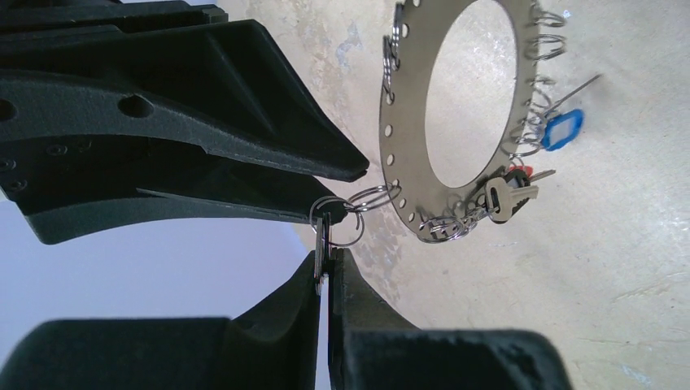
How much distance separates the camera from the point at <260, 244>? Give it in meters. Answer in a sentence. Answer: Measured from the camera, the point at <260, 244> is 0.762 meters away.
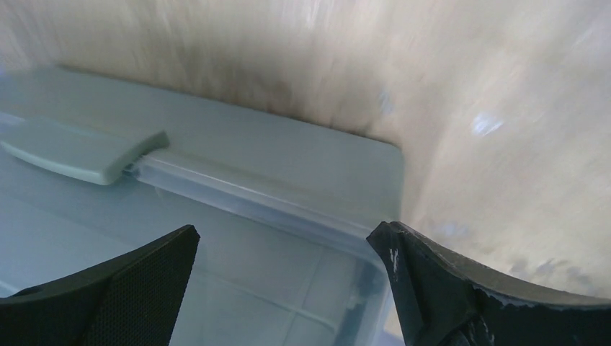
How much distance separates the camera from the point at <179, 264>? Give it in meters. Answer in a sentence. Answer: Measured from the camera, the point at <179, 264> is 0.118 meters away.
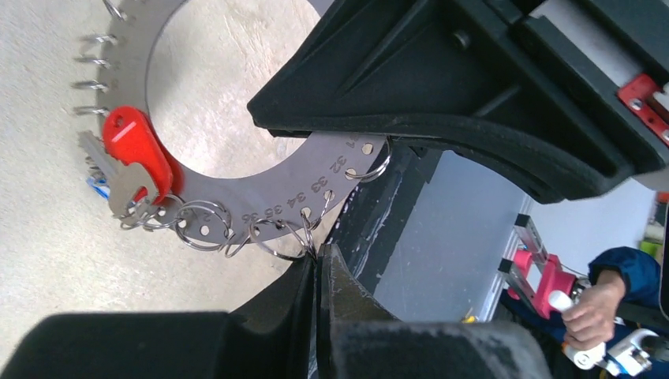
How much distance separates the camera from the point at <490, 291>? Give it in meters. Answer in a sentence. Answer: Measured from the camera, the point at <490, 291> is 0.732 meters away.
